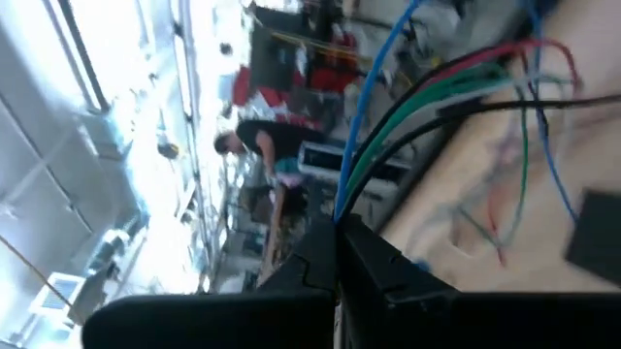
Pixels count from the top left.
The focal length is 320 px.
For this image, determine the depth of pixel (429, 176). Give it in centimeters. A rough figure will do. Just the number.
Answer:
43
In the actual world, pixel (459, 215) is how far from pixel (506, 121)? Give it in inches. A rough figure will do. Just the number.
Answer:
4
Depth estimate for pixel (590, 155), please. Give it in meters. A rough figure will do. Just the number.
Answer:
0.21
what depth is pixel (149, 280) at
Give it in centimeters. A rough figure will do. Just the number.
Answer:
336
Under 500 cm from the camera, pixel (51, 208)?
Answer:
Yes
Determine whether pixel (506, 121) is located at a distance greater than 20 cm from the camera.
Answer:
Yes
